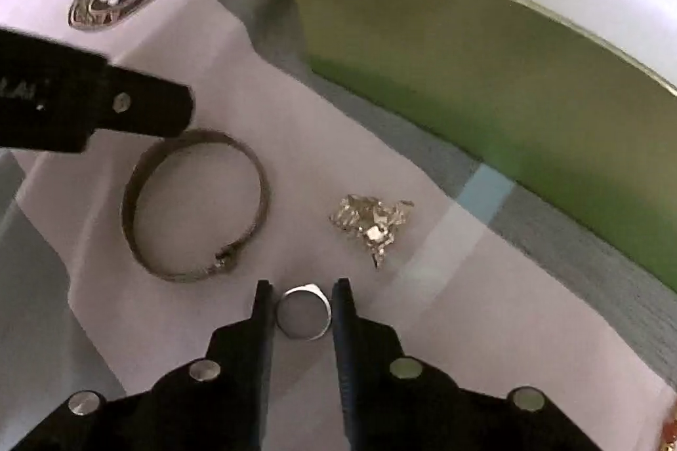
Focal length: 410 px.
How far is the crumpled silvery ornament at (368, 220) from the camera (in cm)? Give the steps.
True span: about 2.2 cm
Edge pixels: (339, 204), (395, 236)
Apparent span = sqrt((395 - 339)^2 + (236 - 204)^2) = 64 px
Depth = focal length * true span / apparent span = 410 * 2.2 / 64 = 14.1 cm
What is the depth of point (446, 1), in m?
0.094
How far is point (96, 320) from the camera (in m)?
0.130
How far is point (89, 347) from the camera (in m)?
0.126
